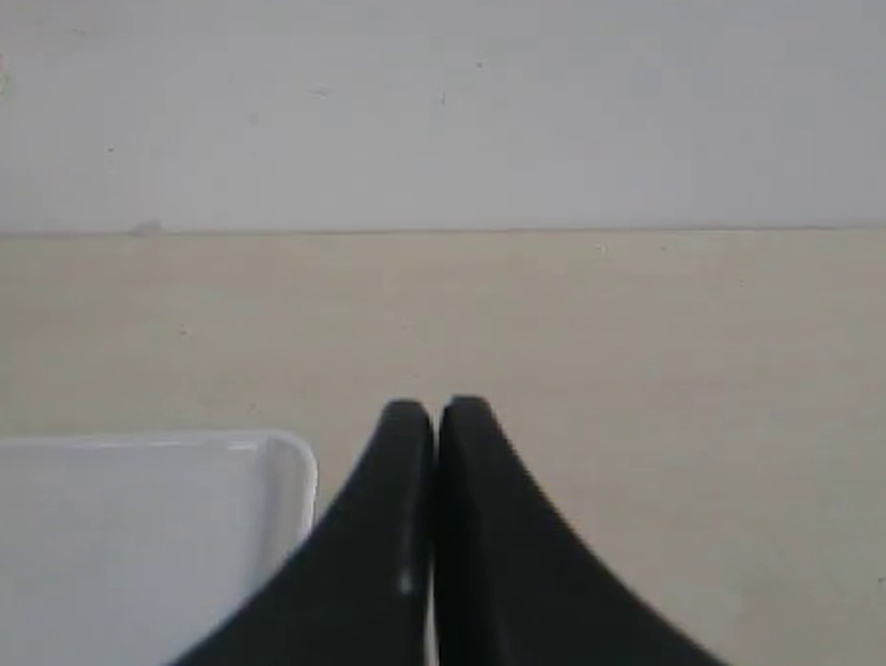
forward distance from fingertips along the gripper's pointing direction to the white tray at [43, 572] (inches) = 9.7
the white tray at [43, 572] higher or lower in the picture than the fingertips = lower
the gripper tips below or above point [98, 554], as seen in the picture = above
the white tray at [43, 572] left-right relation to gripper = left
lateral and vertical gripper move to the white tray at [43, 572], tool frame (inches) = left: 6.8, down: 8.9
